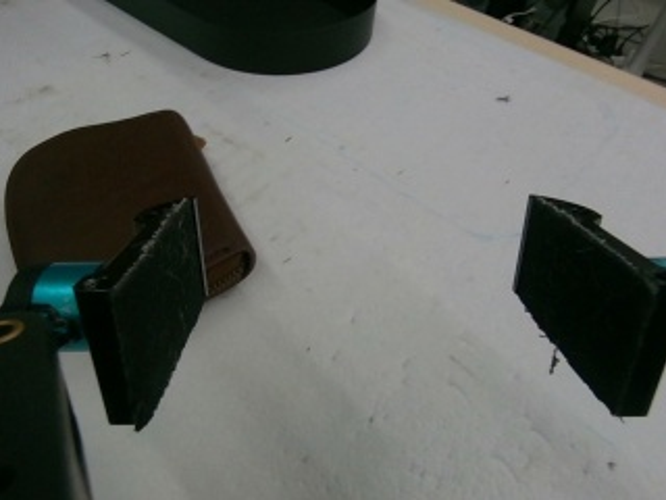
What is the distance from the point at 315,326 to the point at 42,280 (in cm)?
12.1

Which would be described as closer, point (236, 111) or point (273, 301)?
point (273, 301)

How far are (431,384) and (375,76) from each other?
0.738 feet

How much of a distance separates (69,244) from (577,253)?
0.170 meters

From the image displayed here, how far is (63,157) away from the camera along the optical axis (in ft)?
0.652

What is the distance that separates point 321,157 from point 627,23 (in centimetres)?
208.1

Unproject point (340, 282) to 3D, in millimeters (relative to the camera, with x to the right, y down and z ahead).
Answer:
(3, 15, 206)

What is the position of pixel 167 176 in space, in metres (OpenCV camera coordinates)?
(-0.073, -0.033, 0.197)

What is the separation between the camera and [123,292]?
0.240 ft

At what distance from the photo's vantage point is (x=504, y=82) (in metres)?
0.324

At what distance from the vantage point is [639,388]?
0.079m

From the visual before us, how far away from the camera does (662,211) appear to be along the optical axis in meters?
0.250

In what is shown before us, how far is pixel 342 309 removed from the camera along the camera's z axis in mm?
197

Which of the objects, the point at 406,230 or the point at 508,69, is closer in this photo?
the point at 406,230

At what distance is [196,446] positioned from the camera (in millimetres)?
157

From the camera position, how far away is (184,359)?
0.177m

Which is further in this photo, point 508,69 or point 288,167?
point 508,69

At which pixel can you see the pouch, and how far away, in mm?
(107, 192), 188 mm
